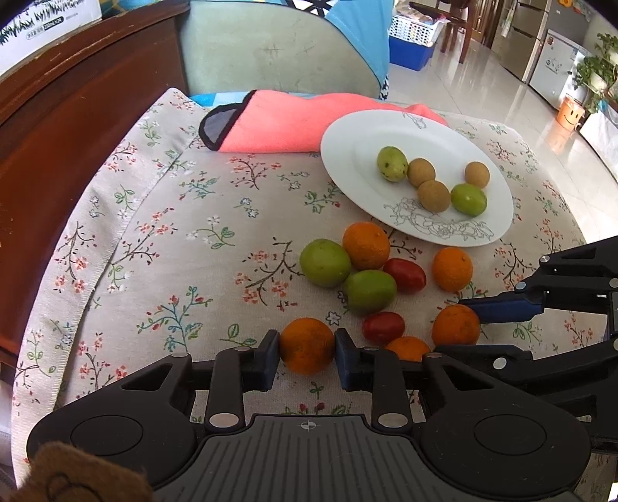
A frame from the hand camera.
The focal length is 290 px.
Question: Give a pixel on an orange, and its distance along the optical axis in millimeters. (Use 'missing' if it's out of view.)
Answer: (307, 345), 136 millimetres

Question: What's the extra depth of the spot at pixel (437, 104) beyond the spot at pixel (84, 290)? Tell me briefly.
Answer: by 937 millimetres

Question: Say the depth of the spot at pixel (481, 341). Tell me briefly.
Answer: 176 millimetres.

